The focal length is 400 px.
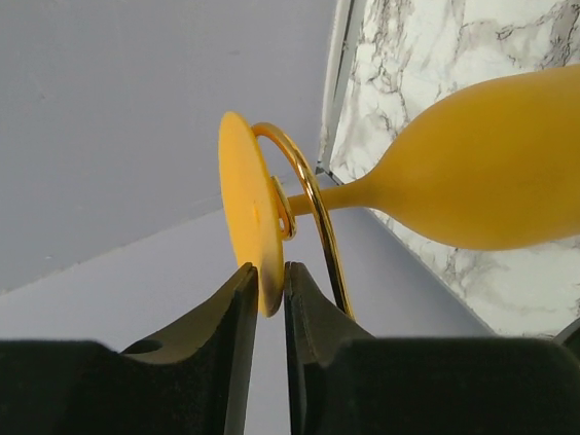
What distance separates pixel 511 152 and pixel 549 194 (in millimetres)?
19

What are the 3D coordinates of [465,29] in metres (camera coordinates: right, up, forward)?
(0.145, 0.156, 0.333)

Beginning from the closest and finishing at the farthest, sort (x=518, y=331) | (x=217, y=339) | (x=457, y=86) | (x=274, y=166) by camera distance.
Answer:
1. (x=217, y=339)
2. (x=457, y=86)
3. (x=518, y=331)
4. (x=274, y=166)

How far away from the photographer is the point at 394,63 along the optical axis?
408 mm

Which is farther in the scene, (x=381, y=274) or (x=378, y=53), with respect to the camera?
(x=381, y=274)

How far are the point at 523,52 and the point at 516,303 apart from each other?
223 millimetres

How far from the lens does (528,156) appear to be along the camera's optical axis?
12.7 centimetres

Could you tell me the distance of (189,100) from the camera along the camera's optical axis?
43.1cm

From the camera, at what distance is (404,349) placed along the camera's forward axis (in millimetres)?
33

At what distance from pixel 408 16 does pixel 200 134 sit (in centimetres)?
25.1

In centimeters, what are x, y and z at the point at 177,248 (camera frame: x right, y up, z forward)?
(-14.2, -3.9, 50.8)

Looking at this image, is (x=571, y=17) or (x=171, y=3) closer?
(x=571, y=17)

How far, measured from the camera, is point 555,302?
1.131ft

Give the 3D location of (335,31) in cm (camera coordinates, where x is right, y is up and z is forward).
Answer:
(5.3, 21.6, 46.7)

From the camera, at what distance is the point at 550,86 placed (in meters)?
0.137

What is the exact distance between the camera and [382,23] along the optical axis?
1.326ft

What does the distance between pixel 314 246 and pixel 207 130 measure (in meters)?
0.199

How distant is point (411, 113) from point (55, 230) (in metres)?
0.399

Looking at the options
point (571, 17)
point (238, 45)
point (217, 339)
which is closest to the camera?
point (217, 339)

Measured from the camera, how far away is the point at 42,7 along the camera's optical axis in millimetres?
307

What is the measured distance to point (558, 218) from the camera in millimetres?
135

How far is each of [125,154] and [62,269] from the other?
16.3 centimetres

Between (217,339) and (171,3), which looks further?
(171,3)
